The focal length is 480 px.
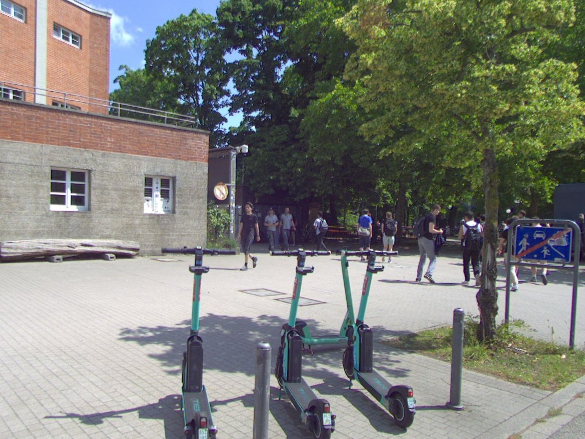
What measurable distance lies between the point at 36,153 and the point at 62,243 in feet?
8.08

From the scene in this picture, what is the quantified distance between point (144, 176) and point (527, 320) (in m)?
11.1

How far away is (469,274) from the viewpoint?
12.8m

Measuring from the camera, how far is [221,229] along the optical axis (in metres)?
17.1

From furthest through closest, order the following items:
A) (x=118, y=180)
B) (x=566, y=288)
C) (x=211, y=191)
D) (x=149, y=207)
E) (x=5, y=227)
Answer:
(x=211, y=191) → (x=149, y=207) → (x=118, y=180) → (x=566, y=288) → (x=5, y=227)

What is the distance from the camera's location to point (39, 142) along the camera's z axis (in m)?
12.2

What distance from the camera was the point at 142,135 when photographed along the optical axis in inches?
570

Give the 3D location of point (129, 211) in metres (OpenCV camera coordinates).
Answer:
(-5.04, -0.24, 14.20)

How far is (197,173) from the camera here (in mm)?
16060

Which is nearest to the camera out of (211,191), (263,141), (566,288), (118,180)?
(566,288)

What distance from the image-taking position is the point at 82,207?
43.7 feet

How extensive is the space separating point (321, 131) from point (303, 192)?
17.0 feet

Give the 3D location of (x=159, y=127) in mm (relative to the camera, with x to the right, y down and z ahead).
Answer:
(-4288, -2850, 14930)

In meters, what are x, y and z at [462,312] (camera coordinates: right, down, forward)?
(2.82, 1.51, 8.49)

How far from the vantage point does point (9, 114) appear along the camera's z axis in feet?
38.2

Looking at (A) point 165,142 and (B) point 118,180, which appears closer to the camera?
(B) point 118,180

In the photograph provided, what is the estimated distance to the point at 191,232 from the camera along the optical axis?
1587 cm

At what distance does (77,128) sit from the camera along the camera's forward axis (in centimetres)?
1298

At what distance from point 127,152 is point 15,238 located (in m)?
4.13

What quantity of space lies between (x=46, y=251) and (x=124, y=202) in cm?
294

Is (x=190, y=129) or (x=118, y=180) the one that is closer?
(x=118, y=180)

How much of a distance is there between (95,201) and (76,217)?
73 centimetres

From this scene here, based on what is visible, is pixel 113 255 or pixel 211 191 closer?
pixel 113 255
